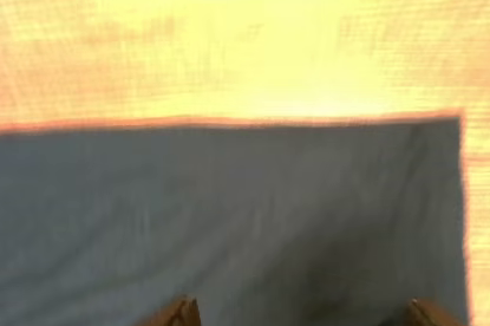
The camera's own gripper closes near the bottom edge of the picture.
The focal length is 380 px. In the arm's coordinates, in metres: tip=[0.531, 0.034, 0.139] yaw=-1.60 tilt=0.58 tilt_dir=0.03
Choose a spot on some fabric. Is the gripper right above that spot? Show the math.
Fabric: at (293, 223)
Where the gripper would land: (308, 268)
Offset right in the picture ≈ -0.010 m
Offset up in the picture ≈ 0.028 m
Picture right, in the arm's axes = (cos(yaw), sin(yaw)) = (cos(-1.60), sin(-1.60)) = (-0.029, -1.000)
Picture up, in the arm's axes = (-sin(yaw), cos(yaw)) = (1.000, -0.029)
Move = offset right × picture right + offset up × picture up = -0.010 × (-0.029, -1.000) + 0.028 × (1.000, -0.029) = (0.028, 0.009) m
New position = tip + move = (0.531, 0.034) + (0.028, 0.009) = (0.559, 0.043) m
Distance to move = √(0.028² + 0.009²) = 0.029 m
Lined up (within 0.02 m)? 0.029 ≥ 0.02, so no
